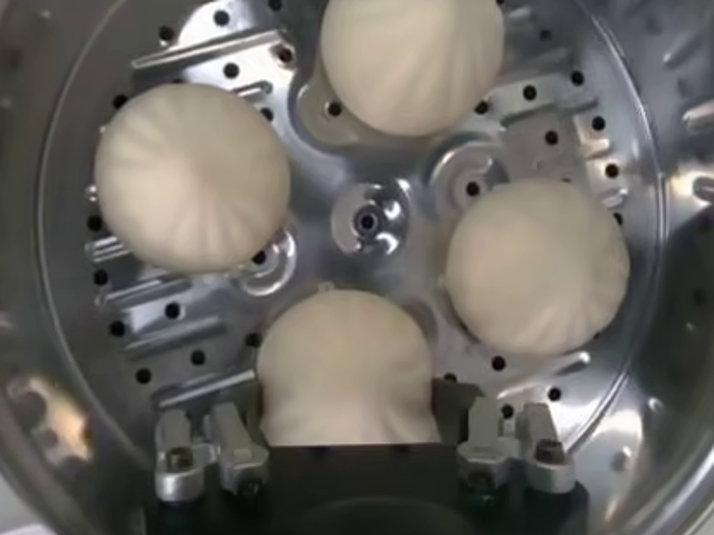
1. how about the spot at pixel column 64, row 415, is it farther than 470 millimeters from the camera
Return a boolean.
False
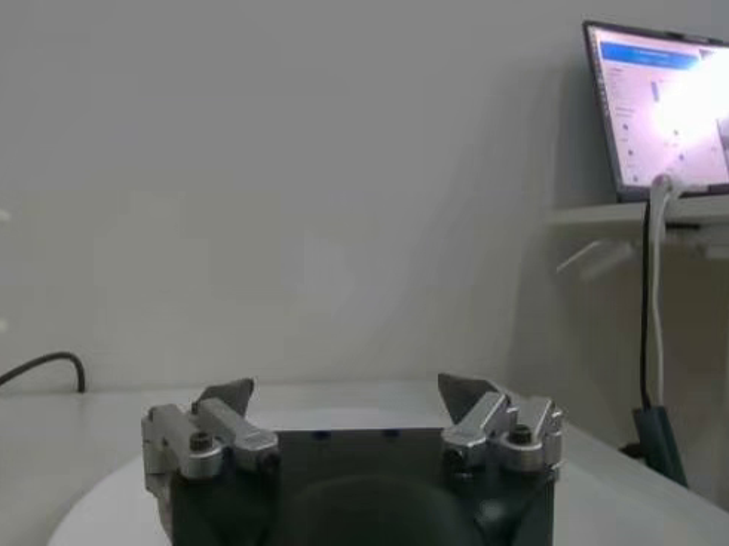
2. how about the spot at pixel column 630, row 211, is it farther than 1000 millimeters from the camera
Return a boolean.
False
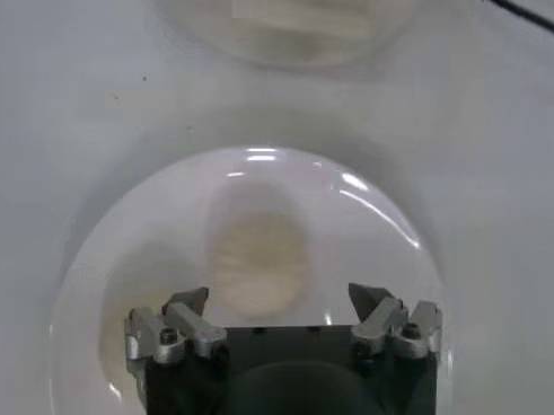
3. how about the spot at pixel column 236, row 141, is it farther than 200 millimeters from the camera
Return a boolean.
True
